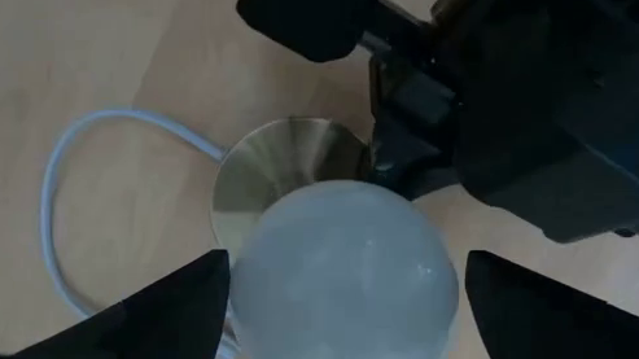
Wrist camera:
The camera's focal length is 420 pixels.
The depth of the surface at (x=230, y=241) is 23.7 centimetres.
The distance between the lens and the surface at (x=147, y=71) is 22.3 centimetres.
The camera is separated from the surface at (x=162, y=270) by 23.7 centimetres.
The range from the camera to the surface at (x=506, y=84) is 11.7 centimetres.
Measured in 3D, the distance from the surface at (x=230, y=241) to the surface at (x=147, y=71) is 10.2 centimetres.
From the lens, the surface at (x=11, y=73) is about 21.5 centimetres away.
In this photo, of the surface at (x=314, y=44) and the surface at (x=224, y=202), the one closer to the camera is the surface at (x=314, y=44).
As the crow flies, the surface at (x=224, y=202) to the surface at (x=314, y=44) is 12.2 centimetres.
